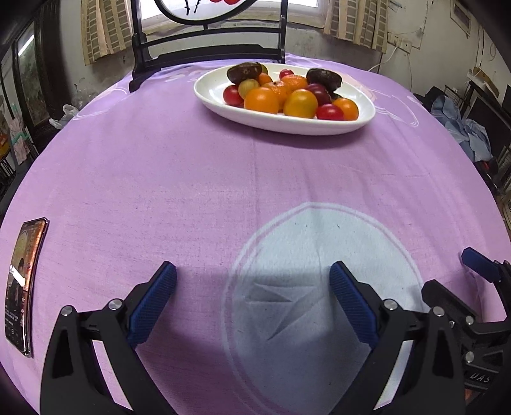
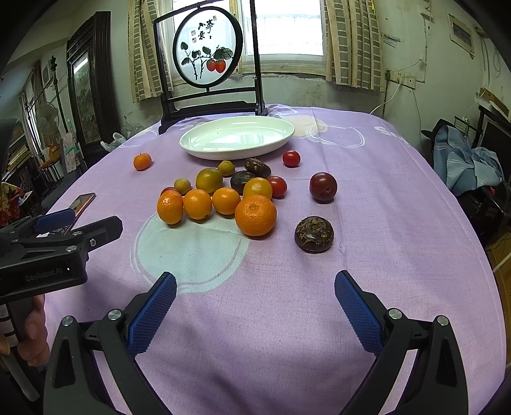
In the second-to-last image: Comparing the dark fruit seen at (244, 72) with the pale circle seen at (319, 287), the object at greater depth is the dark fruit.
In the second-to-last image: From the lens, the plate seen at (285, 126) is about 16.6 cm away.
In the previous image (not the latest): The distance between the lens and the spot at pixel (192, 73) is 33.5 cm.
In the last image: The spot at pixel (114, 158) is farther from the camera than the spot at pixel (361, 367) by 34.7 cm.
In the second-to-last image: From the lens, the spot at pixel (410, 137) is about 22.2 cm away.
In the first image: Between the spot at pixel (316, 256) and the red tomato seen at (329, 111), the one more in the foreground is the spot at pixel (316, 256).
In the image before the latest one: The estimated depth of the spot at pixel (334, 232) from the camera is 13.3 cm.
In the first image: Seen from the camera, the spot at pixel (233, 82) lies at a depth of 20.0 cm.
